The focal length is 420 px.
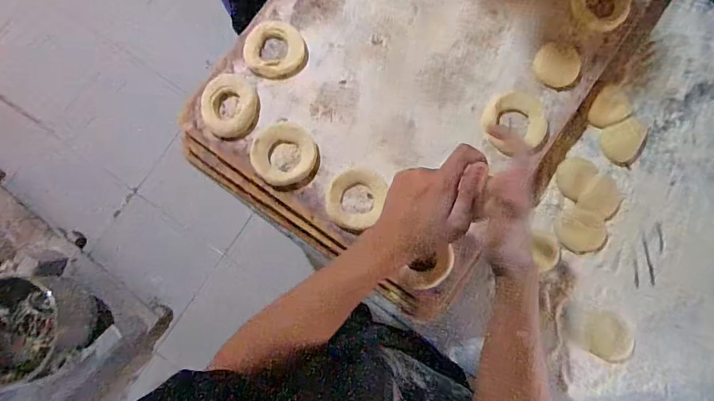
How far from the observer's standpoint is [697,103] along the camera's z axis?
1.959 ft

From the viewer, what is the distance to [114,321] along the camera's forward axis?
136.8 cm

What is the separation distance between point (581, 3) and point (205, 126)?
1.741 feet

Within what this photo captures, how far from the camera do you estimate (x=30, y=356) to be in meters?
1.20

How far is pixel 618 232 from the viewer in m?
0.58

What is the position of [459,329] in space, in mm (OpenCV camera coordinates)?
(135, 169, 550)

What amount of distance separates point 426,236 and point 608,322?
33.9 cm

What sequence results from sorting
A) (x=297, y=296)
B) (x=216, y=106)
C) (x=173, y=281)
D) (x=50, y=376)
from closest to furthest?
(x=297, y=296) → (x=216, y=106) → (x=50, y=376) → (x=173, y=281)

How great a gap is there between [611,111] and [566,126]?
0.07 m

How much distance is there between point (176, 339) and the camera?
1.45 metres

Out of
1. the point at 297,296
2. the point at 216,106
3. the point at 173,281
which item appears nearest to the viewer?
the point at 297,296

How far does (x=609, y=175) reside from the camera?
586 millimetres

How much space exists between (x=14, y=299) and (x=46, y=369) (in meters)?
0.22

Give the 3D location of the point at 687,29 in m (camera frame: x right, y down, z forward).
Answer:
(0.481, -0.249, 0.608)

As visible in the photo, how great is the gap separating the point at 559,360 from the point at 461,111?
0.35 m

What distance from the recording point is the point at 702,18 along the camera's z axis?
2.006 ft

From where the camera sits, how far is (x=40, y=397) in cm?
119.9

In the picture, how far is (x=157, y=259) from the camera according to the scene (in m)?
1.52

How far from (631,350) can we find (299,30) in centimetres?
62.2

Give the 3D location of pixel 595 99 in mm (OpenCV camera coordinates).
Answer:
(336, -142, 590)

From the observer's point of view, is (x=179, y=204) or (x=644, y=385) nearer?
(x=644, y=385)

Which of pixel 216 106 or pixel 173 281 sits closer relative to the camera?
pixel 216 106

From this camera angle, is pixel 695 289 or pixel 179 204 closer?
pixel 695 289
